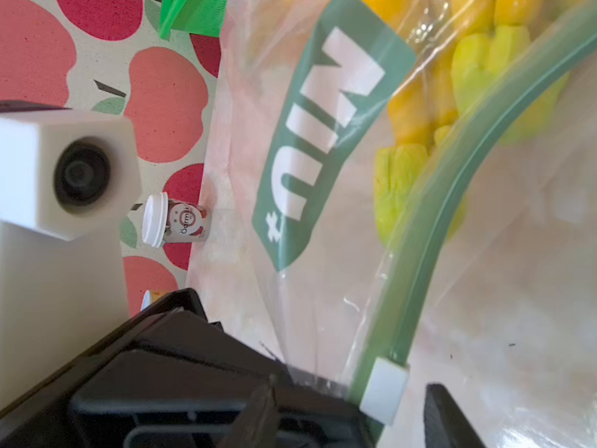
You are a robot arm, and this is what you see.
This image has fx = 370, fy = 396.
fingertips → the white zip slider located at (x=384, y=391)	1.2cm
